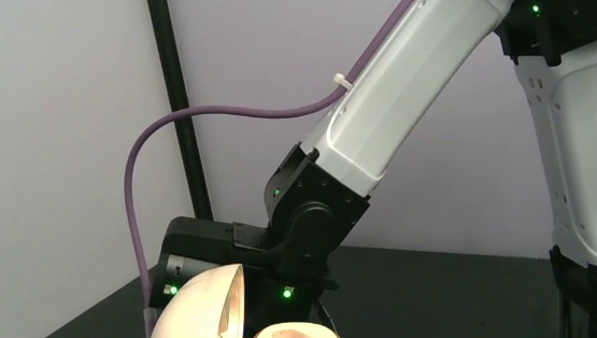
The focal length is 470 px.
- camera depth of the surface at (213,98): 99 cm
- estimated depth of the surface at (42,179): 74 cm
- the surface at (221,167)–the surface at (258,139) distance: 13 cm
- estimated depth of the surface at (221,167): 104 cm
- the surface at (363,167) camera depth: 33 cm
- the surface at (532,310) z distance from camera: 59 cm
